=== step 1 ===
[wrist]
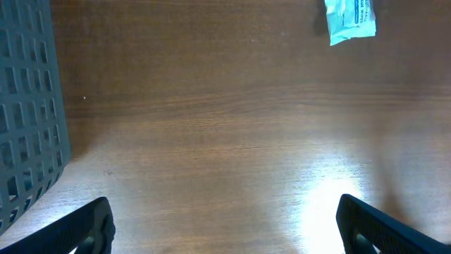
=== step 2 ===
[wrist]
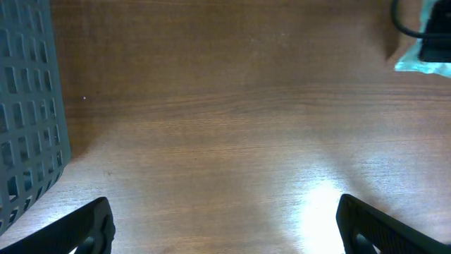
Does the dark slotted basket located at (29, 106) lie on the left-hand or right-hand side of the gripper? Easy: left.
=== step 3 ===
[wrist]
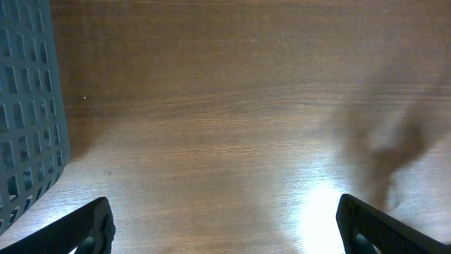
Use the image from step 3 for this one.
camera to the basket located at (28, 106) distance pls Maybe 26.6 cm.
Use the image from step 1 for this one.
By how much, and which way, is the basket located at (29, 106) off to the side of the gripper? For the basket located at (29, 106): 23.4 cm to the left.
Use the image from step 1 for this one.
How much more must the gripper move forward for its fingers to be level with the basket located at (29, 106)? Approximately 18.1 cm.
